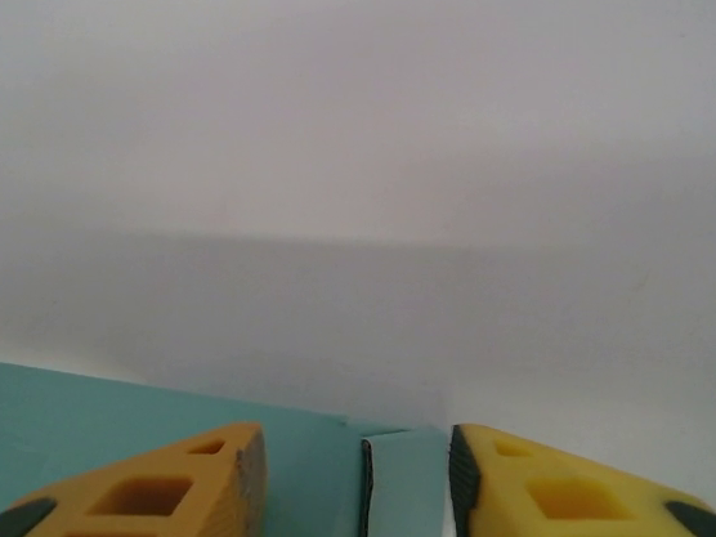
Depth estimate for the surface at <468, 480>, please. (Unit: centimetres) Along the camera's viewing axis, the surface at <468, 480> is 8.2 cm out.
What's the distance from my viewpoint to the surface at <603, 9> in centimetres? The distance between the lens and the surface at <603, 9> is 22.8 cm.
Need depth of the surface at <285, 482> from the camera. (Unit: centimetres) The camera sees the surface at <285, 482> at a depth of 10.2 cm.
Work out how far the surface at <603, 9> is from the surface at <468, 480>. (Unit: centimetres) The distance of the surface at <603, 9> from the surface at <468, 480> is about 23.2 cm.
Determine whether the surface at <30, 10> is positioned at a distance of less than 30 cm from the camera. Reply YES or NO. NO
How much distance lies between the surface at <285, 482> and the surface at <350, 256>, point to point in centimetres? The surface at <285, 482> and the surface at <350, 256> are 14.1 cm apart.
